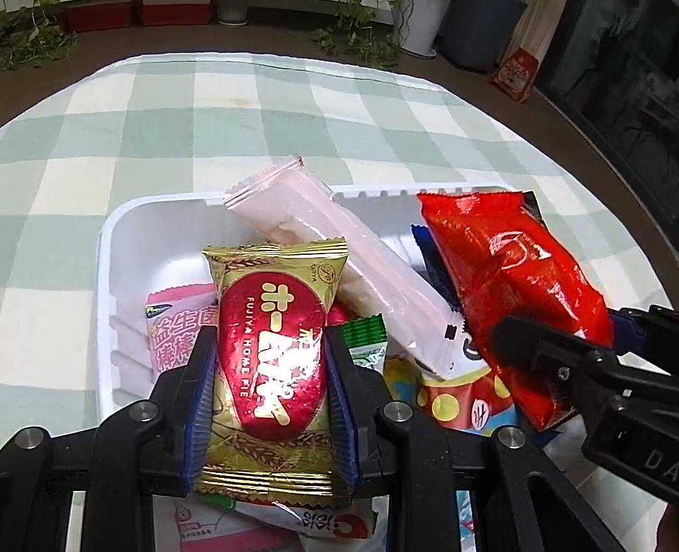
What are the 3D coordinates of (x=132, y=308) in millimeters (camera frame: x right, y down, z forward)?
(-86, 15, 145)

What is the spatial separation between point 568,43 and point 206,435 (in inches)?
115.48

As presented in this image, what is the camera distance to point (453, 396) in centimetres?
13.4

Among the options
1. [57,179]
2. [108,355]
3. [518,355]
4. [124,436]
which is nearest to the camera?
[124,436]

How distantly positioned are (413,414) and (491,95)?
2.156 meters

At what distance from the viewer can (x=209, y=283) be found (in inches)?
7.00

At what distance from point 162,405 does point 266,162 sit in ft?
0.664

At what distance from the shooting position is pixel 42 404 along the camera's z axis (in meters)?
0.123

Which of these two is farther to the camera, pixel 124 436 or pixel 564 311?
pixel 564 311

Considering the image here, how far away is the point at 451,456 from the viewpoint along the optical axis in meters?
0.078

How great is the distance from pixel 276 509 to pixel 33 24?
191.9 cm

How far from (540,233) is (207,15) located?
1.941 metres

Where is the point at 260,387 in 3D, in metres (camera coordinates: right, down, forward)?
(-0.021, 0.032, 0.103)

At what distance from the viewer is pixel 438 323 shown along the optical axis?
149mm

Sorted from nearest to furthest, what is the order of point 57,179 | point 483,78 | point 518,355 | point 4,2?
point 518,355 < point 57,179 < point 4,2 < point 483,78

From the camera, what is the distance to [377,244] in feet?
0.502

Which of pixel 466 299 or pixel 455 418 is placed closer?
pixel 455 418

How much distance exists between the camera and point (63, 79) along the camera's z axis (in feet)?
3.345

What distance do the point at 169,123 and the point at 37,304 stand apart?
164 mm

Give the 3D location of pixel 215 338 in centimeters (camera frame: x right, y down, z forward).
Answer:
(-3.6, 1.9, 11.0)

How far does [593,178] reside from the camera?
5.388 feet

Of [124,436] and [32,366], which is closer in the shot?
[124,436]

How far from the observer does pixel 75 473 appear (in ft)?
0.188
